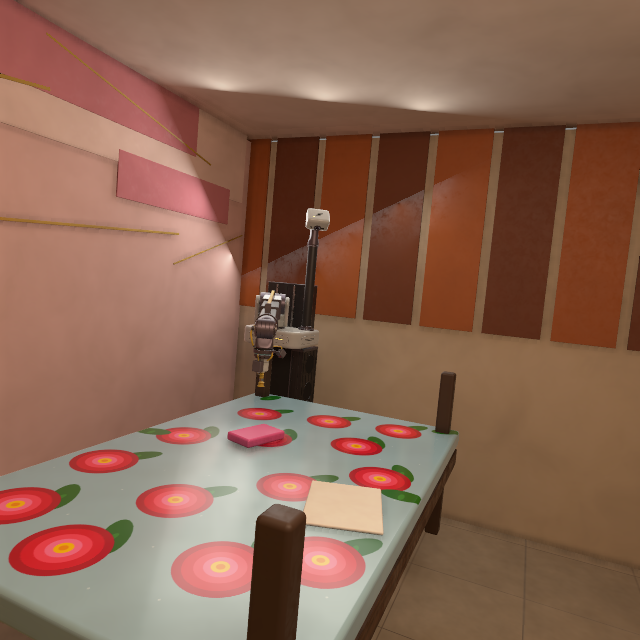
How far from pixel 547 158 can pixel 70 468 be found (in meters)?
2.56

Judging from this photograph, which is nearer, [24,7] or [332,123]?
[24,7]

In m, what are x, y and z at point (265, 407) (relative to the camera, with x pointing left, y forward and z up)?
(0.233, 2.069, -0.375)

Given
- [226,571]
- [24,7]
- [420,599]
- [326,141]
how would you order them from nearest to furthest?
[226,571] → [24,7] → [420,599] → [326,141]

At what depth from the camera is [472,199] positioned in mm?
2692

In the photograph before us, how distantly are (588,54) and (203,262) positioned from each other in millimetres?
2141

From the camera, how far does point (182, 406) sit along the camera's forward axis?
9.497 feet

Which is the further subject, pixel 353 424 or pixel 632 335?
pixel 632 335

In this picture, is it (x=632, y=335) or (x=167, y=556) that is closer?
(x=167, y=556)

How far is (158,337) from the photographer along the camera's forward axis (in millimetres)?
2642

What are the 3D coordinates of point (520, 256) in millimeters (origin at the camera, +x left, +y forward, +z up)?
(-1080, 2603, 342)

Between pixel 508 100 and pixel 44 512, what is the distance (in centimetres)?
238.7

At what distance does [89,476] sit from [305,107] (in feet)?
6.85

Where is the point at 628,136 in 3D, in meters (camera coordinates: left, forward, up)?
(-1.523, 2.387, 0.906)

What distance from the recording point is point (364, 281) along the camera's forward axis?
2.98m

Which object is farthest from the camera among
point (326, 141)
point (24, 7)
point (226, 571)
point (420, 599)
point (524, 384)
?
point (326, 141)

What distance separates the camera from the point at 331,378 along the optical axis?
3087mm

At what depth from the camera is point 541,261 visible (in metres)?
2.56

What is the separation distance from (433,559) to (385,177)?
6.882 feet

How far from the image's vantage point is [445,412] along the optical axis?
1.91 meters

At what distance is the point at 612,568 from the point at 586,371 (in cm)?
99.0

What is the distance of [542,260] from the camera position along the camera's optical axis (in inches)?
100.80

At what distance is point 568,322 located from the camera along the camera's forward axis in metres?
2.52
